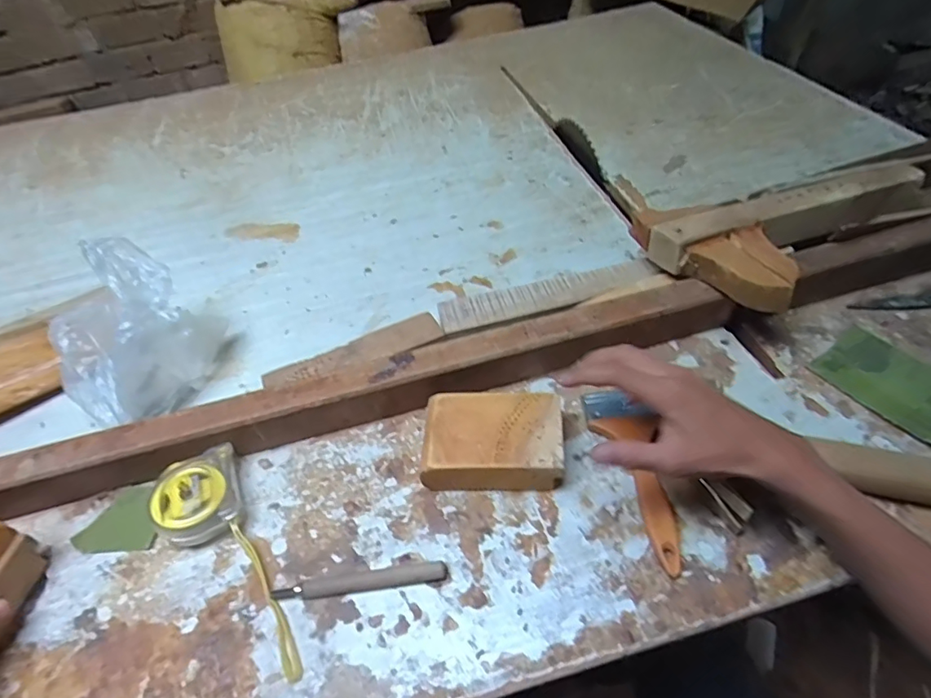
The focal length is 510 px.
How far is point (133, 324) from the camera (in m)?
0.433
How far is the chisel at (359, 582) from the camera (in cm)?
37.2
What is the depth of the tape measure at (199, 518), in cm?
37.7
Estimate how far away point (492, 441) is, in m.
0.401
